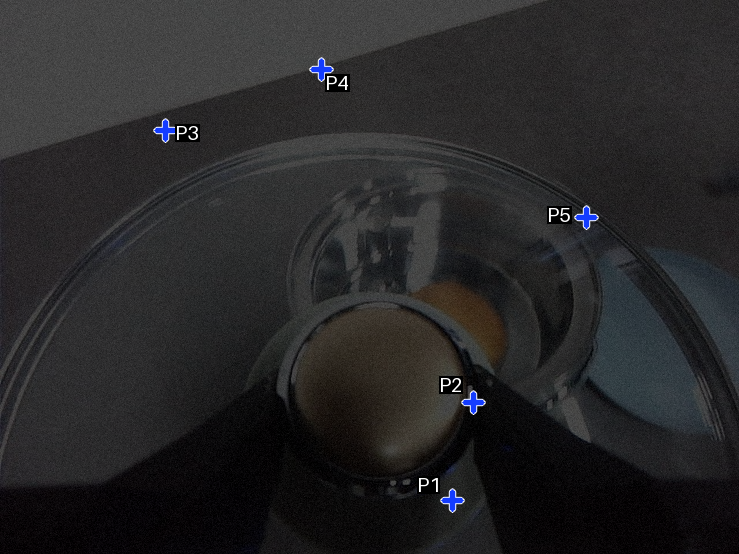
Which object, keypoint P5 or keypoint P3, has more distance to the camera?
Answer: keypoint P3
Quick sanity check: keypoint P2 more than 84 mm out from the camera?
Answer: yes
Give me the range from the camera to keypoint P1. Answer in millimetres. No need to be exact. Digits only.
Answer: 118
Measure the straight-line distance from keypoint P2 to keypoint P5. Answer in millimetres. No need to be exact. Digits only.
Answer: 98
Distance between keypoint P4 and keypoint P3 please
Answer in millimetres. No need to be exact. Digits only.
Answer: 248
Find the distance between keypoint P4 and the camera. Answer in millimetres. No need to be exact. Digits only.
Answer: 804
